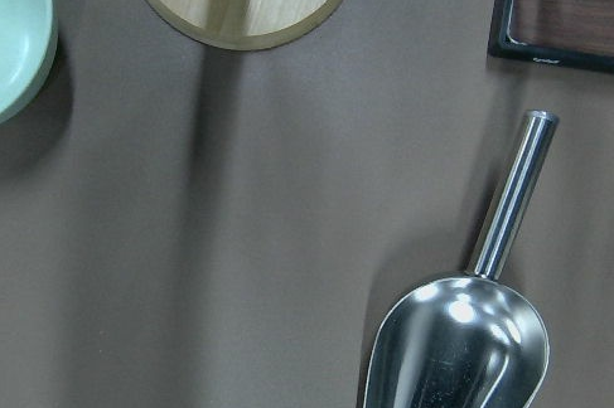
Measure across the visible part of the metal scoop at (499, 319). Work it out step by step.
Actual size ≈ 7.4 cm
Opposite edges: (434, 279), (547, 349)
Size in the image = √((547 − 434)² + (349 − 279)²) = 133 px
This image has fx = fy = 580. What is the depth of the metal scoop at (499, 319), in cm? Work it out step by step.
Distance from the camera = focal length × actual size / size in the image = 580 × 7.4 / 133 = 32.3 cm
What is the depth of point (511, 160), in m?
0.322
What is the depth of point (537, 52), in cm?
35.6
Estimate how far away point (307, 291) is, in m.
0.371
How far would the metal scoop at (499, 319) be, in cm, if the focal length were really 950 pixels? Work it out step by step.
Distance from the camera = focal length × actual size / size in the image = 950 × 7.4 / 133 = 52.9 cm
